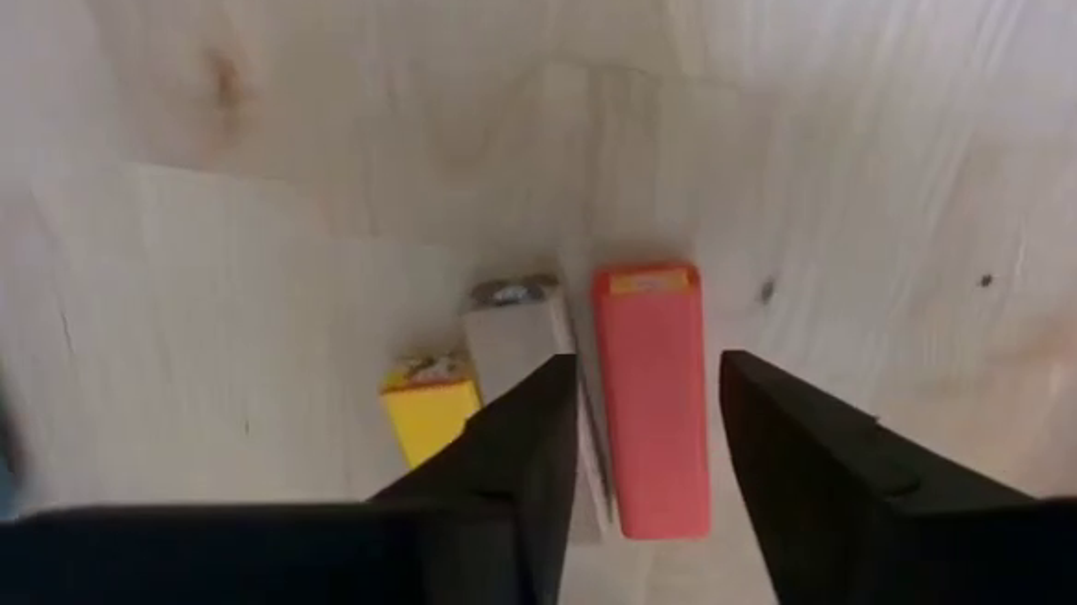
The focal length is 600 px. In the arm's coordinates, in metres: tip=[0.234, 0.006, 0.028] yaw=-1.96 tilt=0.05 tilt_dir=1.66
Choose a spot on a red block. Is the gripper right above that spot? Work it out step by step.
Red block: pixel (646, 294)
Going straight down, the gripper lands at: (647, 320)
Gap right in the picture ≈ 0.000 m
Gap up in the picture ≈ 0.005 m
Picture right, in the arm's axes = (cos(yaw), sin(yaw)) = (cos(-1.96), sin(-1.96)) = (-0.379, -0.925)
Picture up, in the arm's axes = (-sin(yaw), cos(yaw)) = (0.925, -0.379)
Move = gap right * picture right + gap up * picture up = 0.000 * (-0.379, -0.925) + 0.005 * (0.925, -0.379) = (0.005, -0.002) m
Target = tip + move = (0.234, 0.006) + (0.005, -0.002) = (0.239, 0.004) m
Distance to move = sqrt(0.005^2 + (-0.002)^2) = 0.005 m
Lined up (within 0.02 m)? 0.005 < 0.02, so yes
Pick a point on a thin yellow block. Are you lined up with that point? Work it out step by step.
Thin yellow block: pixel (428, 393)
Going straight down, the gripper lands at: (647, 320)
Gap right in the picture ≈ -0.050 m
Gap up in the picture ≈ -0.020 m
Picture right, in the arm's axes = (cos(yaw), sin(yaw)) = (cos(-1.96), sin(-1.96)) = (-0.379, -0.925)
Picture up, in the arm's axes = (-sin(yaw), cos(yaw)) = (0.925, -0.379)
Move = gap right * picture right + gap up * picture up = -0.050 * (-0.379, -0.925) + (-0.020) * (0.925, -0.379) = (0.000, 0.054) m
Target = tip + move = (0.234, 0.006) + (0.000, 0.054) = (0.234, 0.060) m
Distance to move = sqrt(0.000^2 + 0.054^2) = 0.054 m
Lined up (within 0.02 m)? 0.054 >= 0.02, so no
